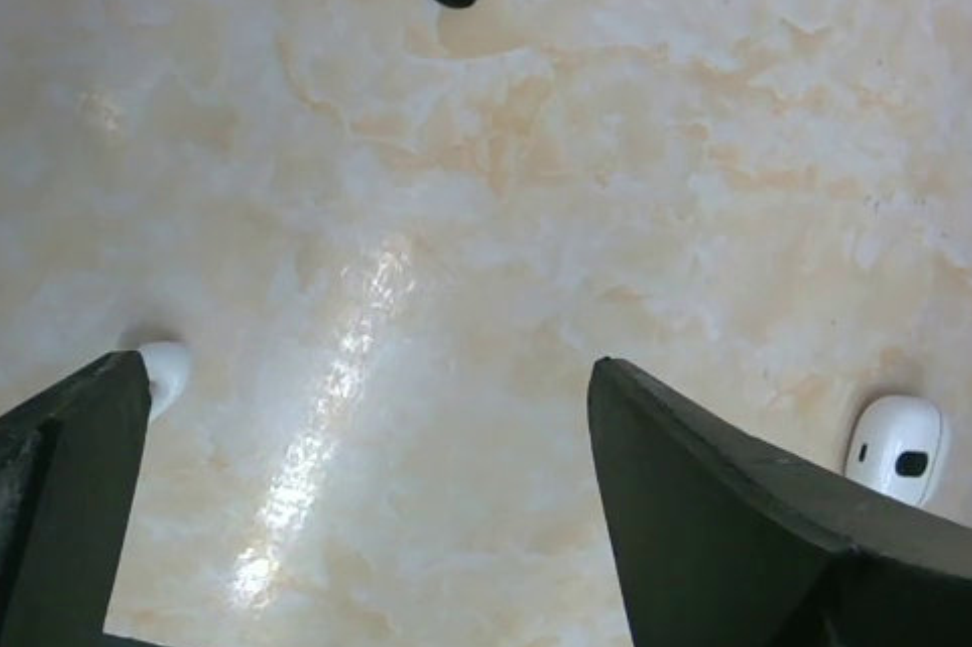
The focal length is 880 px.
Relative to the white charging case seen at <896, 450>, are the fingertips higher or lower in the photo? higher
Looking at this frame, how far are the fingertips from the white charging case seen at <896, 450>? 33.4 cm
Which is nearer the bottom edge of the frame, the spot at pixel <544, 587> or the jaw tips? the spot at pixel <544, 587>
